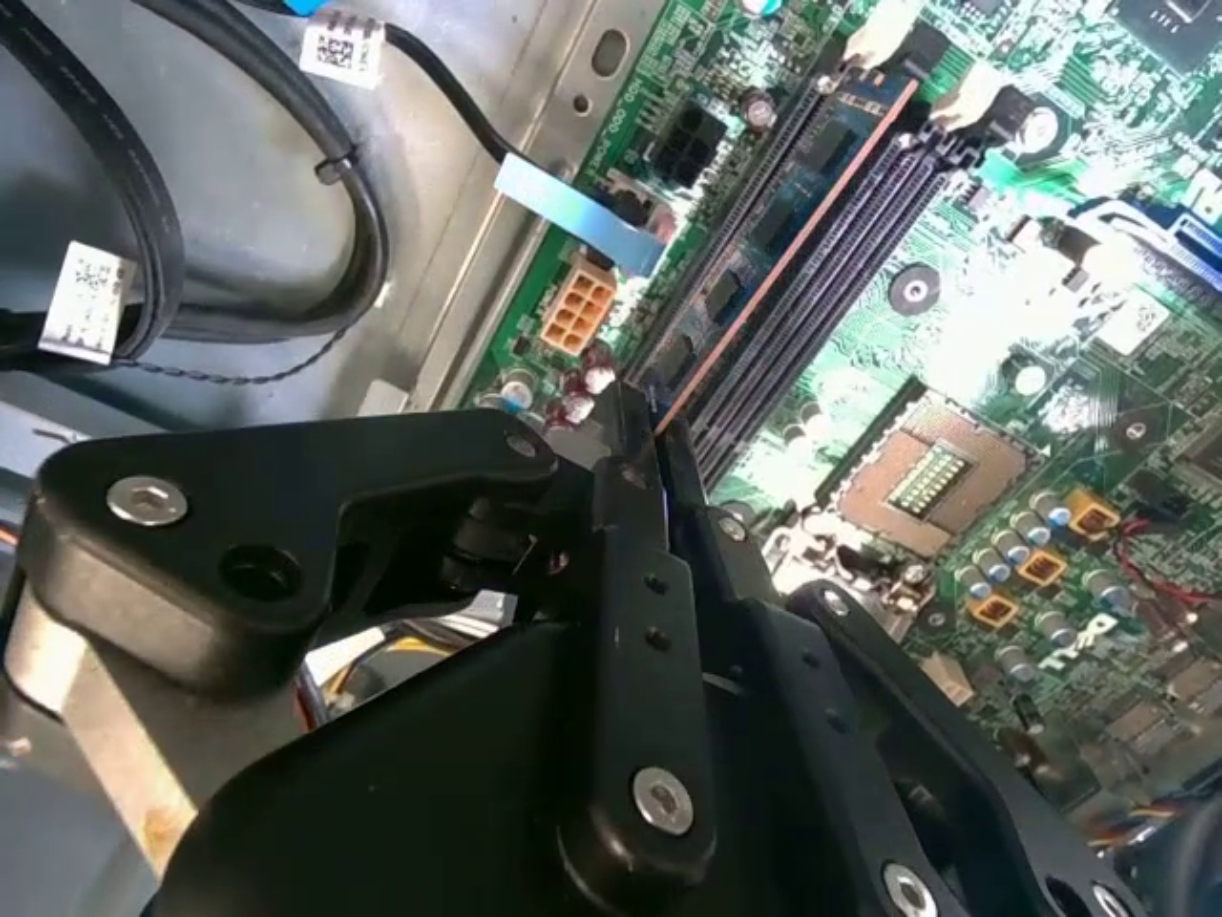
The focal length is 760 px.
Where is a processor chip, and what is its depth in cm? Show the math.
Location: (940, 467)
Edges: (879, 536), (982, 421)
Apparent size = sqrt((982 - 879)^2 + (536 - 421)^2) = 154 px
True size ≈ 4.1 cm
Depth = focal length * true size / apparent size = 760 * 4.1 / 154 = 20.2 cm
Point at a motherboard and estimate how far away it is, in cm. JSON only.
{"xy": [927, 316], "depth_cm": 17.8}
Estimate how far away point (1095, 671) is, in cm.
24.0
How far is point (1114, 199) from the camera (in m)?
0.149
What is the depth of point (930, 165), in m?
0.154
